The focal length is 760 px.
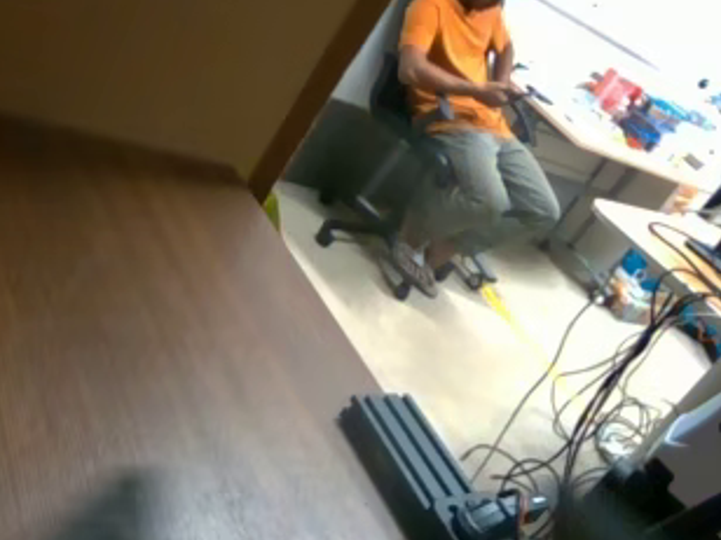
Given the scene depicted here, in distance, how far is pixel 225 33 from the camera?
710 mm

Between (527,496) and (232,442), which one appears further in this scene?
(527,496)

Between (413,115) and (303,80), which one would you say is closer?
(303,80)

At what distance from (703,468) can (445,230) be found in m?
2.51

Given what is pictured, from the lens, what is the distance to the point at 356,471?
53.1 centimetres

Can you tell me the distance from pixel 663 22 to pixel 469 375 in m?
1.93

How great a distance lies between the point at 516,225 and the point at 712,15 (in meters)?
1.60

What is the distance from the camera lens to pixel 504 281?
358.4cm

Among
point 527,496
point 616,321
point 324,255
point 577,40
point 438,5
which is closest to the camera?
point 527,496

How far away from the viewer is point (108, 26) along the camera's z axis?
2.144 ft

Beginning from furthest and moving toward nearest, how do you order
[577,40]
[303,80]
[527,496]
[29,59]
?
[577,40] > [303,80] > [29,59] > [527,496]

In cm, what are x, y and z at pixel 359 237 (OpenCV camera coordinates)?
(-0.4, -13.8, 315.3)

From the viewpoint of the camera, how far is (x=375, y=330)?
2603 millimetres

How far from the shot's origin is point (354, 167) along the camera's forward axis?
3.24 metres

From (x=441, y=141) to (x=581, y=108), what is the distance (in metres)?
1.10

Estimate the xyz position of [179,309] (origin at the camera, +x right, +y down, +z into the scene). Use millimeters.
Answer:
(-136, 29, 573)

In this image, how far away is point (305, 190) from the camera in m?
3.25

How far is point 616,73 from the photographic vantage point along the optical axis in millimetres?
3443

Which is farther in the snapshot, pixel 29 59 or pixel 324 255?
pixel 324 255

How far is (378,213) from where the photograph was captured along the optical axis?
10.785 ft

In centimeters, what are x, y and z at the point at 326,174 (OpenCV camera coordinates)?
(-14.3, -40.8, 321.6)

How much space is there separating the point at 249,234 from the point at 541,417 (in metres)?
2.18

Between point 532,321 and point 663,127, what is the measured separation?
1136 mm
